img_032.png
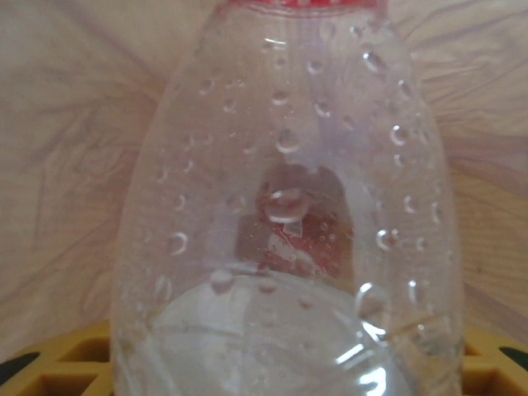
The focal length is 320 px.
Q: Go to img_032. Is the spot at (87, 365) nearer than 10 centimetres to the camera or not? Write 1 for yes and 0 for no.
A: 1
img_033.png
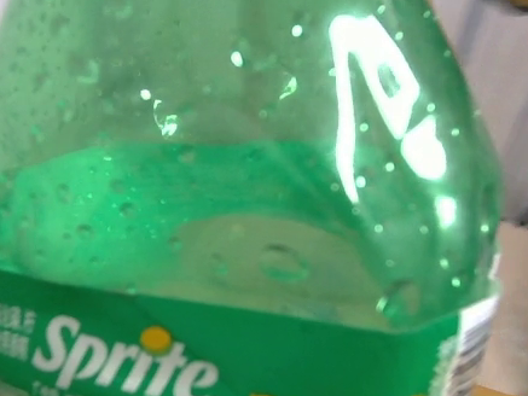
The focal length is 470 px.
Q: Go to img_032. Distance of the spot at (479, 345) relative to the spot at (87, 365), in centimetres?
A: ~7.6 centimetres
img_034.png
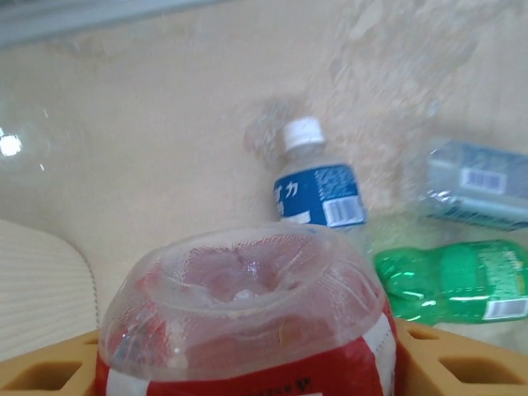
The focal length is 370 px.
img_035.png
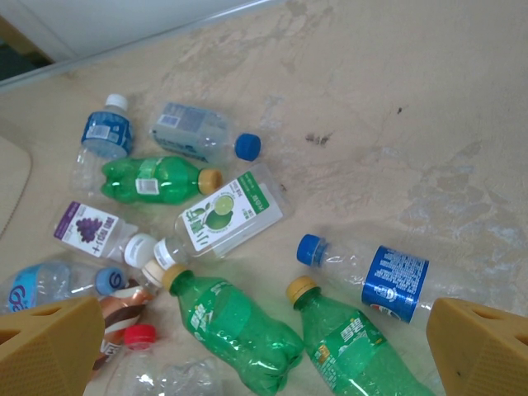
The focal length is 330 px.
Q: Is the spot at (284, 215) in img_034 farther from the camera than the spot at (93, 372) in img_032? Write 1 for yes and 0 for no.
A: 1
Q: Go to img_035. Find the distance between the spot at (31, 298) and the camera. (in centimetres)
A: ~38.6 centimetres
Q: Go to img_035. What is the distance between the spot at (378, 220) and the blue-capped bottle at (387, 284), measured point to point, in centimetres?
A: ~9.0 centimetres
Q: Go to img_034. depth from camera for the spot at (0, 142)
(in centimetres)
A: ~31.9 centimetres
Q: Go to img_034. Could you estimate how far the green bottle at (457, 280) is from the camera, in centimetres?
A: ~25.7 centimetres
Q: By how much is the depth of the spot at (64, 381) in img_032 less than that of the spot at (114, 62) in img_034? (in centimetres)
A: 27.8 centimetres
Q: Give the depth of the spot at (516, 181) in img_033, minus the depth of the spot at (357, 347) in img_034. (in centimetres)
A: 67.1 centimetres
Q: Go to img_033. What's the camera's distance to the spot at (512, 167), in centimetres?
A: ~71.9 centimetres
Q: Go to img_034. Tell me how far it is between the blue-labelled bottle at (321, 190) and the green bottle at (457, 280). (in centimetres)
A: ~11.4 centimetres
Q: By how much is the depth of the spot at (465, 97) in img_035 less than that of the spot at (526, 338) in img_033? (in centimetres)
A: 20.1 centimetres
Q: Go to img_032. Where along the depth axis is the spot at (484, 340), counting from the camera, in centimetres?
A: ~6.6 centimetres
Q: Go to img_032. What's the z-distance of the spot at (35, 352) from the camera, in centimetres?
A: ~6.5 centimetres
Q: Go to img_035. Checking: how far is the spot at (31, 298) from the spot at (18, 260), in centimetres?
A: ~13.3 centimetres
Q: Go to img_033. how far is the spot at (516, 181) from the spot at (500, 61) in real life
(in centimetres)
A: ~19.7 centimetres
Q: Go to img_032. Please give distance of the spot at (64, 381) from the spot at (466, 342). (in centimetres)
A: ~7.9 centimetres
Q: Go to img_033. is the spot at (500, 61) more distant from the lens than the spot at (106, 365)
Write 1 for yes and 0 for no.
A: 1
